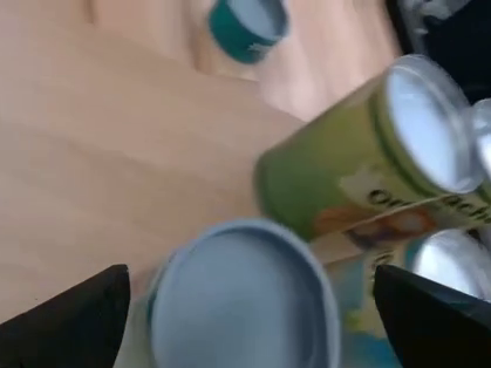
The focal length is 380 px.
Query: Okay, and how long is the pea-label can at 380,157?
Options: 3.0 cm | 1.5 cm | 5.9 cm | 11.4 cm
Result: 11.4 cm
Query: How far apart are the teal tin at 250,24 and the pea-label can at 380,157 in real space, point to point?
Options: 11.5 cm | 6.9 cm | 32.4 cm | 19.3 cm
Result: 19.3 cm
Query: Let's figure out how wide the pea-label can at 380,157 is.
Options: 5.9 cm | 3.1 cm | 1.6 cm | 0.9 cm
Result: 5.9 cm
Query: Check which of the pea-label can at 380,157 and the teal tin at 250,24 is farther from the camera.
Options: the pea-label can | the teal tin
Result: the teal tin
